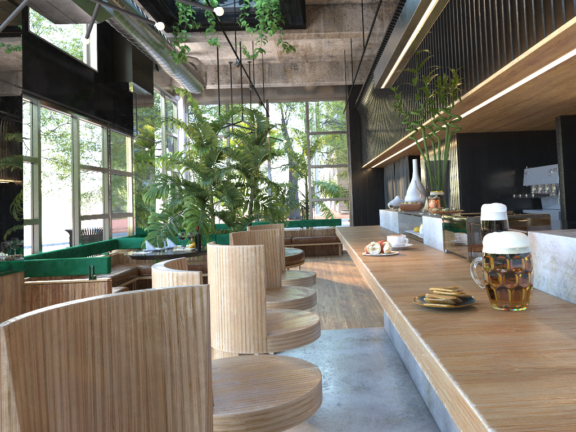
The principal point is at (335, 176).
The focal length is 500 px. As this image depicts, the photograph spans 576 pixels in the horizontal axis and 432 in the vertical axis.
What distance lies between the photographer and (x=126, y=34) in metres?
6.32

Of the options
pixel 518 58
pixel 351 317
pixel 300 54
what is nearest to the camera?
pixel 518 58

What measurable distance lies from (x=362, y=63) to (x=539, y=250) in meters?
10.5

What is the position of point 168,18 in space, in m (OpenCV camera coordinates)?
(-2.45, -2.30, 7.31)

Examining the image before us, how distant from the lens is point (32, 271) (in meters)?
4.76

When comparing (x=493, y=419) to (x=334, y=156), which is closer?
(x=493, y=419)

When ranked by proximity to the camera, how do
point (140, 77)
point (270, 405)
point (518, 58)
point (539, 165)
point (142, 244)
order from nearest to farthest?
point (270, 405) < point (518, 58) < point (539, 165) < point (142, 244) < point (140, 77)

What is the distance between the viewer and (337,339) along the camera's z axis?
4147 millimetres

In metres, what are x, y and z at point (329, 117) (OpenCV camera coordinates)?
(-0.16, -1.44, 12.21)

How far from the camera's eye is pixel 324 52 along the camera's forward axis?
10.6 metres

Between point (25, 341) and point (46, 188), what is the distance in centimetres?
590

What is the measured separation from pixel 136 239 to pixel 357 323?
13.3 ft

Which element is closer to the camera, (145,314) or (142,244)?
(145,314)

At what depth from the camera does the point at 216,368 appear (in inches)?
71.3

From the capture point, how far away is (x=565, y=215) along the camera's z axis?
4.76 meters

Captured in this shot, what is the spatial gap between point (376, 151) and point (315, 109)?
3347 millimetres

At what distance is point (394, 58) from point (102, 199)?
18.8ft

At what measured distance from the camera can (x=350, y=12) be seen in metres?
8.04

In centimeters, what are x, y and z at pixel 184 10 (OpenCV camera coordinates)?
(-217, -238, 718)

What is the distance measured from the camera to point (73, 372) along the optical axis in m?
1.00

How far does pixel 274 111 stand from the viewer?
12162mm

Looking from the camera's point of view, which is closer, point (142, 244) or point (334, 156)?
point (142, 244)

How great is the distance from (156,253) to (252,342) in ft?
13.3
